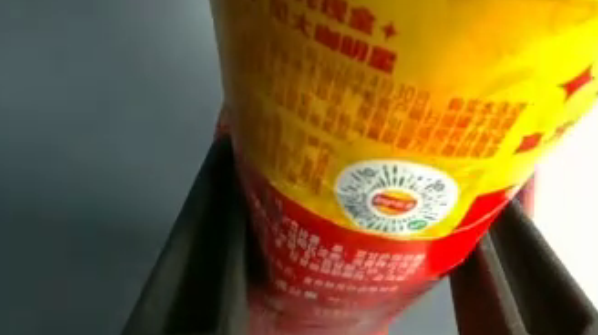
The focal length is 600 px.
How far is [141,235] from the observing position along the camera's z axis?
226mm

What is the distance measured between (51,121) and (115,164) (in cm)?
3.3

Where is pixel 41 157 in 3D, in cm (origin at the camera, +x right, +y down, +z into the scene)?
(-10.1, -0.4, 23.5)

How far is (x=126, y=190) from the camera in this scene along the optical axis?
0.772 ft

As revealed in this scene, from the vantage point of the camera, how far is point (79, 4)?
281 millimetres

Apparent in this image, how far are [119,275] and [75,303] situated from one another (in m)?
0.02

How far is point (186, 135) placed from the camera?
10.00 inches

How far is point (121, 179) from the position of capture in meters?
0.24

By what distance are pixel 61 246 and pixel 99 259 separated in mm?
15

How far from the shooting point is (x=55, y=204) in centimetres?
22.6

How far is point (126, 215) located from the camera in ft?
0.75

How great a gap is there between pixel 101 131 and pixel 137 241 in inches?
2.03

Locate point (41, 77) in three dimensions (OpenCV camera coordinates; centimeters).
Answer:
(-10.9, -3.8, 25.5)

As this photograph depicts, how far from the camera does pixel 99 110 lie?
25.2cm

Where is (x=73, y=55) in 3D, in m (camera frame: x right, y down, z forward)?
(-0.099, -0.049, 0.265)

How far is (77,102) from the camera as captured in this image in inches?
9.91
